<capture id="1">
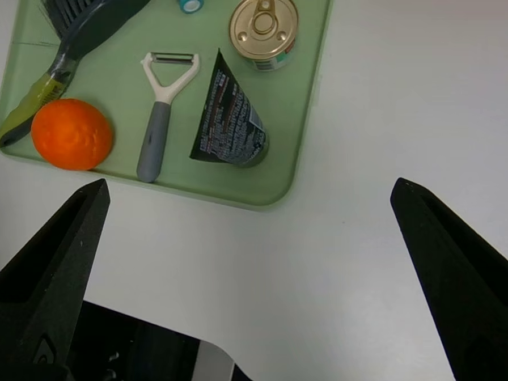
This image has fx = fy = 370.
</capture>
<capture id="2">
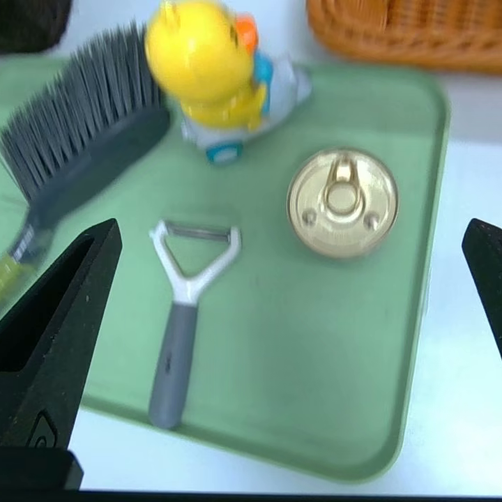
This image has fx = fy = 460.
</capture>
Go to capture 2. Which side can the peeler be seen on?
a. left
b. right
a. left
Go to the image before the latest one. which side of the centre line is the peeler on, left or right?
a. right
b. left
b. left
